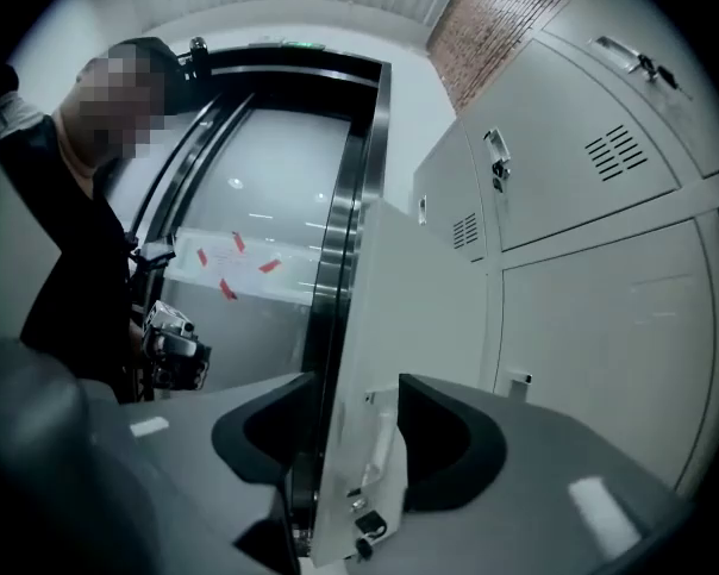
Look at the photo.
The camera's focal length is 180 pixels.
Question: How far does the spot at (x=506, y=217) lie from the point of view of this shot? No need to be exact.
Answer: Somewhere near 23 cm.

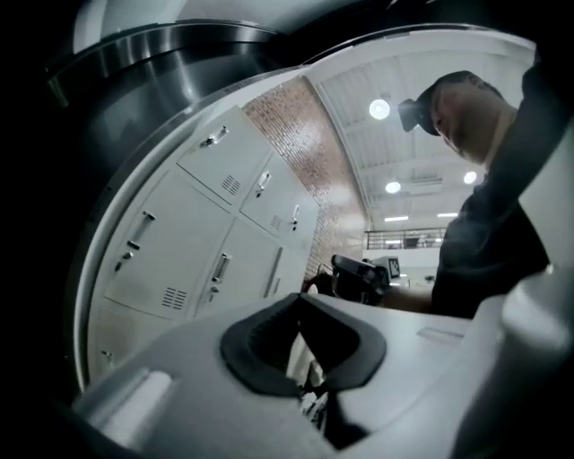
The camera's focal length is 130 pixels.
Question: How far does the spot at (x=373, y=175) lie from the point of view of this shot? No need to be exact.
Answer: Somewhere near 459 cm.

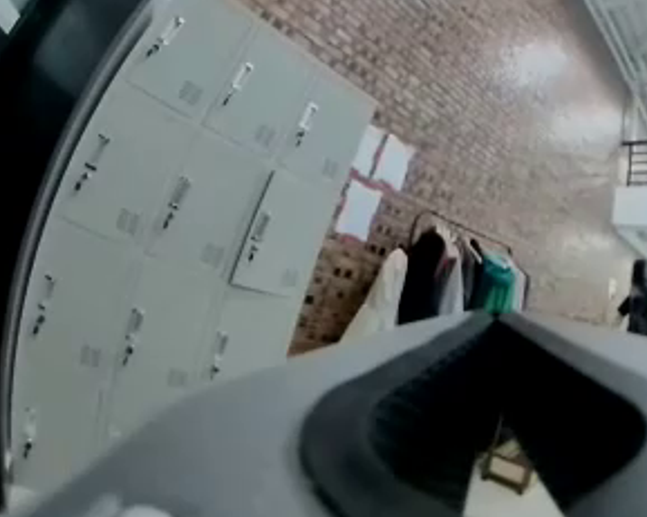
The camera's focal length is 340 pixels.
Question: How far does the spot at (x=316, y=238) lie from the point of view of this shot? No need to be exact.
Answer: Somewhere near 137 cm.

